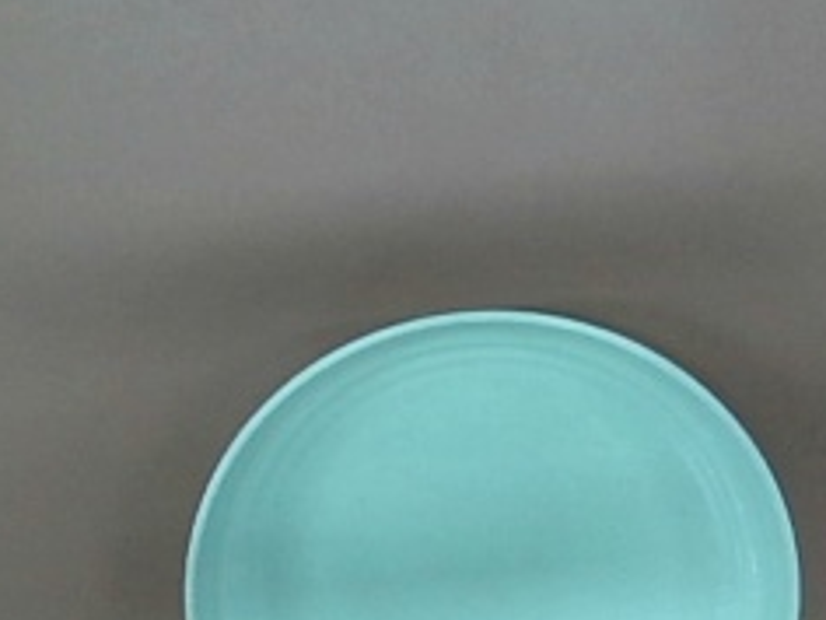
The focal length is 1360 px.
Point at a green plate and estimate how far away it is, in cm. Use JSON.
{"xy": [495, 572], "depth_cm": 45.6}
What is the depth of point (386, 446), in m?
0.441
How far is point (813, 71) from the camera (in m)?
0.411
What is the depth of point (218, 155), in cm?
41.7
